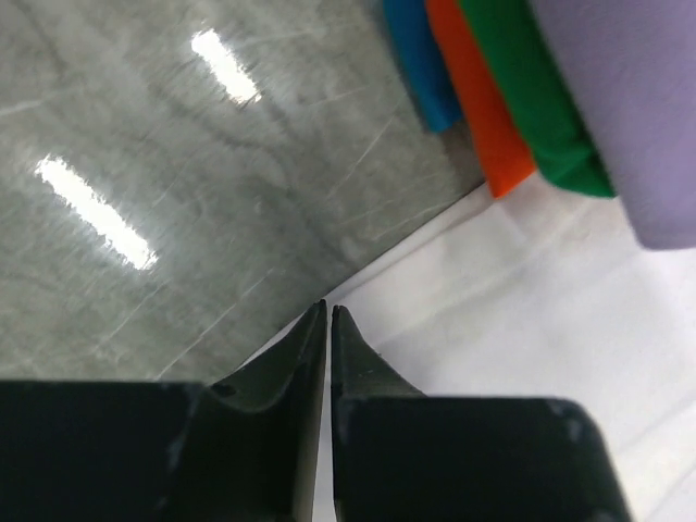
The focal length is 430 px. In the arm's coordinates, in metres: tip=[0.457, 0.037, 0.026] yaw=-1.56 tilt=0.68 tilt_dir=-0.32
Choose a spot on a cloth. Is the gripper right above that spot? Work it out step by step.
Cloth: pixel (624, 53)
Going straight down, the gripper lands at: (323, 303)
Error right in the picture ≈ 0.041 m
Error up in the picture ≈ 0.072 m
Picture right, in the arm's axes = (cos(yaw), sin(yaw)) = (cos(-1.56), sin(-1.56)) = (0.011, -1.000)
Picture up, in the arm's axes = (-sin(yaw), cos(yaw)) = (1.000, 0.011)
Move = error right × picture right + error up × picture up = 0.041 × (0.011, -1.000) + 0.072 × (1.000, 0.011) = (0.072, -0.040) m
New position = tip + move = (0.457, 0.037) + (0.072, -0.040) = (0.529, -0.003) m
Distance to move = √(0.072² + (-0.040)²) = 0.082 m
Lined up (within 0.02 m)? 0.082 ≥ 0.02, so no
